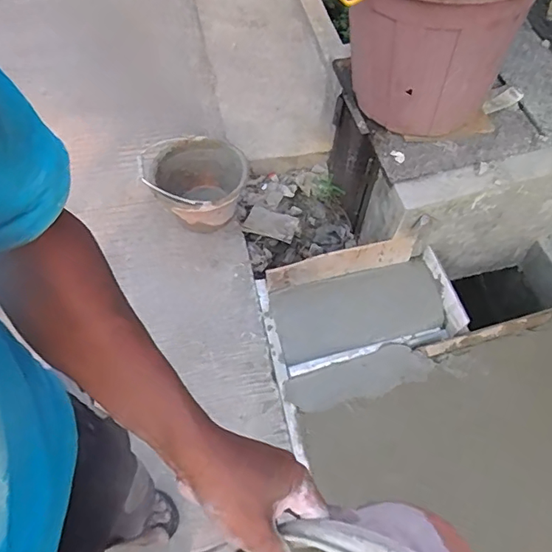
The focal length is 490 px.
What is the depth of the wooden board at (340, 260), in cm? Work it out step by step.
Endpoints: (265, 282), (415, 245)
Physical span ≈ 41.6 cm
Span in pixels = √((415 - 265)² + (282 - 245)²) = 154 px
Depth = focal length × physical span / span in pixels = 490 × 41.6 / 154 = 132.4 cm
